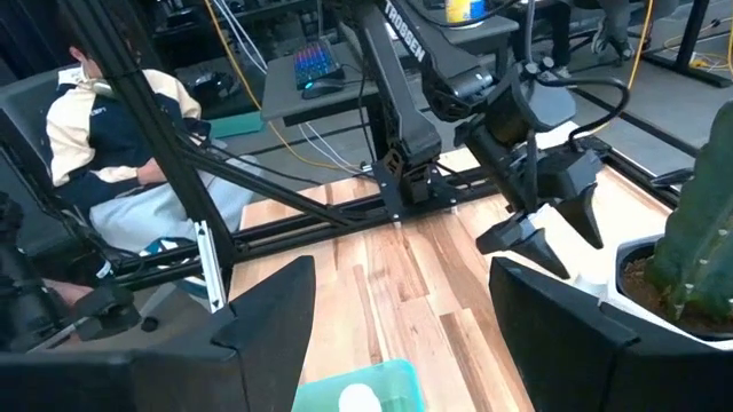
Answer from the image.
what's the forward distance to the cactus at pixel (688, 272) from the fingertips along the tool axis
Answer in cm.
16.7

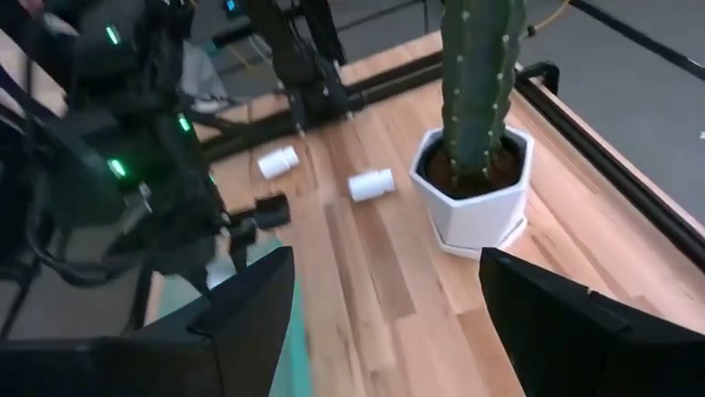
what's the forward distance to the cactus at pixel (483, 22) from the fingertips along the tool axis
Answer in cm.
20.6

